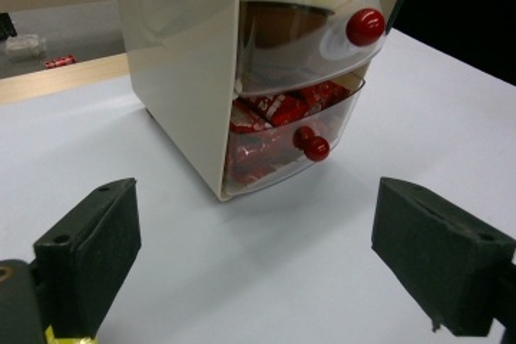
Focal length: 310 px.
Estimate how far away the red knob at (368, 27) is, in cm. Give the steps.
Actual span ≈ 1.7 cm
Edge pixels: (347, 27), (384, 27)
Span in the image = 384 - 347 = 37 px
Depth = focal length · actual span / span in the image = 310 · 1.7 / 37 = 14.2 cm
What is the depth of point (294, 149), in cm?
22.1
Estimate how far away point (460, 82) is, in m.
0.41
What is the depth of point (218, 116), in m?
0.18
